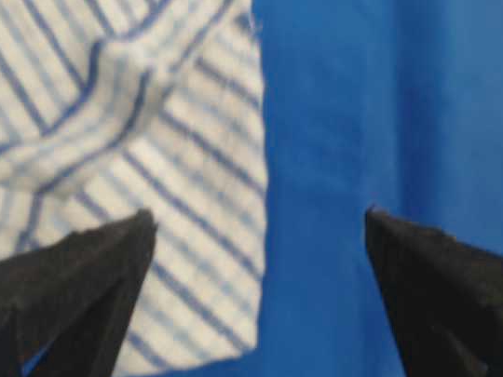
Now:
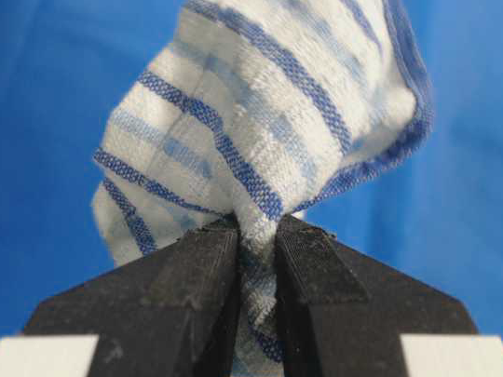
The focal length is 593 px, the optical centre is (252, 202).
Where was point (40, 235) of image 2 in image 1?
out of view
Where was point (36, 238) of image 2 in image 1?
out of view
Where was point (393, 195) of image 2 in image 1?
[419, 25]
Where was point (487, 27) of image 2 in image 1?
out of view
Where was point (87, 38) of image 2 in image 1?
out of view
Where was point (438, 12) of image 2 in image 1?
out of view
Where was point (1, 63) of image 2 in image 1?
out of view
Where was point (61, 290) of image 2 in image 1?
on the gripper
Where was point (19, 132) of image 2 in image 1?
out of view
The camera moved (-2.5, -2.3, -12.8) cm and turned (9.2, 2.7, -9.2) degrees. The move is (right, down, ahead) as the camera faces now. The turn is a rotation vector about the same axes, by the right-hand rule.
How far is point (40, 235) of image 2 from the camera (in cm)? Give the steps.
Match in image 1: out of view, so can't triangulate
Estimated depth ≈ 39.4 cm
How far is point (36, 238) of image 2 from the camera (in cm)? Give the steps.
Match in image 1: out of view, so can't triangulate
Estimated depth ≈ 39.3 cm
